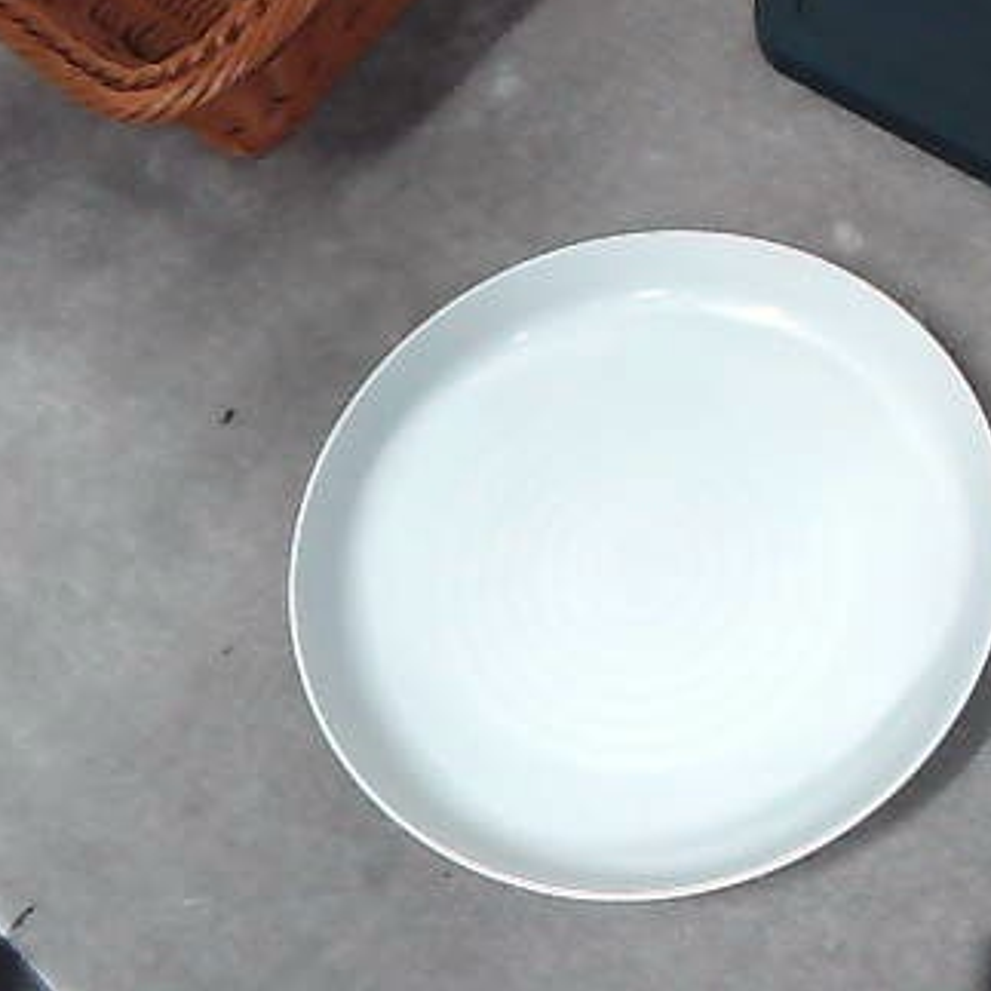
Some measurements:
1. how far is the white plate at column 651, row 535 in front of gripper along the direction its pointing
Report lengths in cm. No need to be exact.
Roughly 25 cm.
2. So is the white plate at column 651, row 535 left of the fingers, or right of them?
Right.
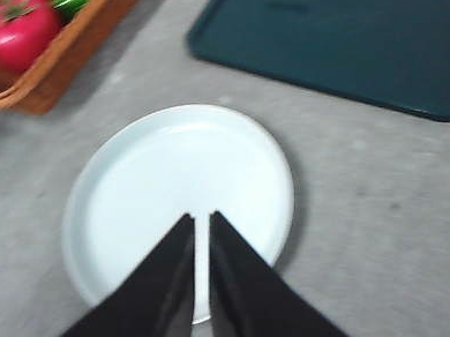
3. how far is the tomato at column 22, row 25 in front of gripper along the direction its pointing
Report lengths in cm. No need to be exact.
Roughly 40 cm.
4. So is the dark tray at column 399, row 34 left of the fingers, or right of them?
Right.
